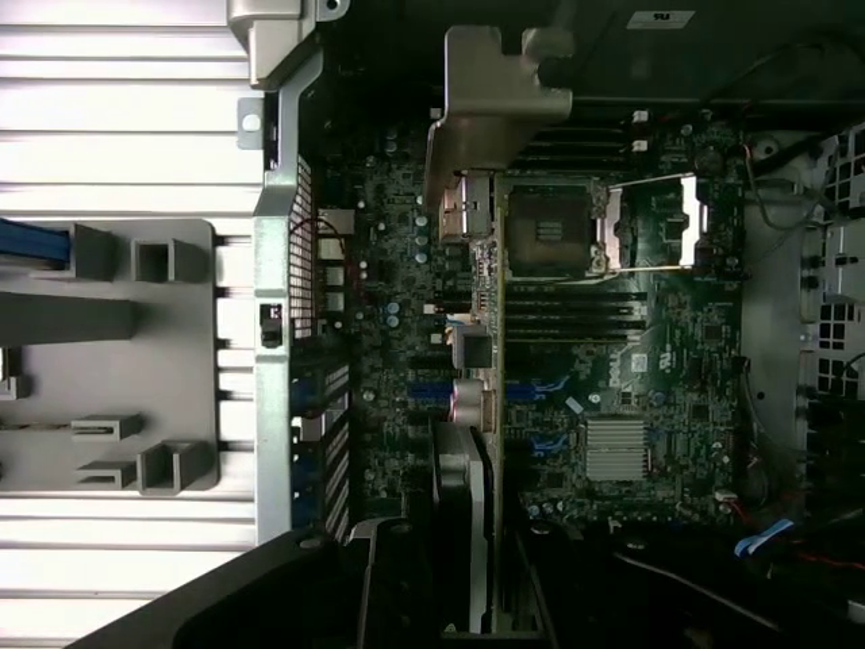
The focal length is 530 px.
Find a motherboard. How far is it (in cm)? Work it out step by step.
Location: (616, 371)
Edges: (349, 325), (739, 321)
Apparent size = √((739 - 349)² + (325 - 321)²) = 390 px
Real size ≈ 28.5 cm
Depth = focal length × real size / apparent size = 530 × 28.5 / 390 = 38.7 cm
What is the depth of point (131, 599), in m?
0.416
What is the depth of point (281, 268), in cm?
23.8
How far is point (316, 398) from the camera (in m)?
0.282
